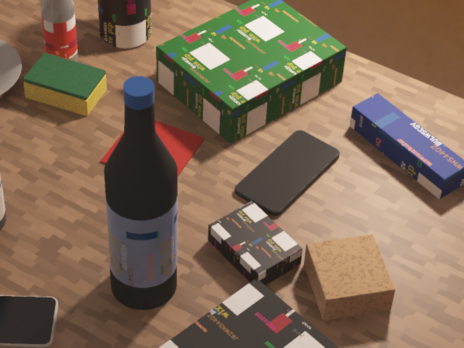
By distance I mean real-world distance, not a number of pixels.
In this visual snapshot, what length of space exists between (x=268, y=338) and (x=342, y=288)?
0.103 meters

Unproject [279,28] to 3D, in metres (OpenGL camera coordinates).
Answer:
(0.065, 0.198, -1.558)

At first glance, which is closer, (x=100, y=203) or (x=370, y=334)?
(x=370, y=334)

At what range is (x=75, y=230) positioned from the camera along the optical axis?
4.491 ft

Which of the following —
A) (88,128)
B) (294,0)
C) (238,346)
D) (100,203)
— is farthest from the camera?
(294,0)

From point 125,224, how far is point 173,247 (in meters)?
0.078

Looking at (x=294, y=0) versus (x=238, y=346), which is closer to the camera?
(x=238, y=346)

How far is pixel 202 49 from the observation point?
4.986ft

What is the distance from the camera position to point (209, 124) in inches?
59.22

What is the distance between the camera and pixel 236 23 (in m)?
1.562

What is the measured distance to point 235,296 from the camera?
127.9cm

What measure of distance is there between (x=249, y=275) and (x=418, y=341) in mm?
205

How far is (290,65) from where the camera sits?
150.4 centimetres

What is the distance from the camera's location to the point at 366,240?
1326 mm

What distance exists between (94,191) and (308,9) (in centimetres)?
189.7

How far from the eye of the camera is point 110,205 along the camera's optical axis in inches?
46.84

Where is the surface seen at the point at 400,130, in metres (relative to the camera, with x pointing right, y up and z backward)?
(0.215, 0.056, -1.462)

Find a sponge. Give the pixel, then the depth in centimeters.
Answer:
(65, 84), 150.1 centimeters
